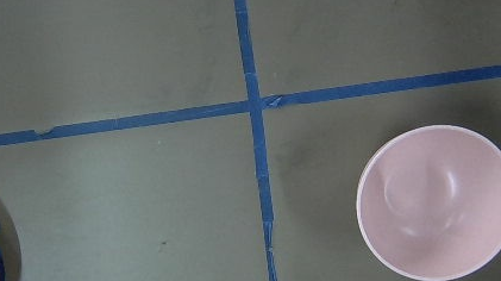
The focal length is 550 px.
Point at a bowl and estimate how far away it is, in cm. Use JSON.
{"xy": [438, 193], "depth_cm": 45.5}
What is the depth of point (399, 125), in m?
0.45
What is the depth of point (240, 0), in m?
0.44
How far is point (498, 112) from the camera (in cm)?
44.9
